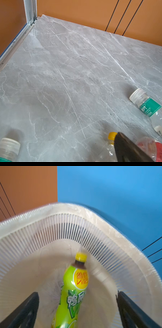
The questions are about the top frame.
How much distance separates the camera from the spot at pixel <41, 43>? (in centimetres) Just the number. 40.9
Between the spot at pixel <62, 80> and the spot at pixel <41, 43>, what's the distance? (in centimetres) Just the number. 16.1
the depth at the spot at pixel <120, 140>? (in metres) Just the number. 0.100
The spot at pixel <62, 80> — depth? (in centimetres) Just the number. 35.2
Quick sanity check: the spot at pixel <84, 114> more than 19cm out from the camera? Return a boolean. true
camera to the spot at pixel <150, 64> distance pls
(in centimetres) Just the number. 47.0
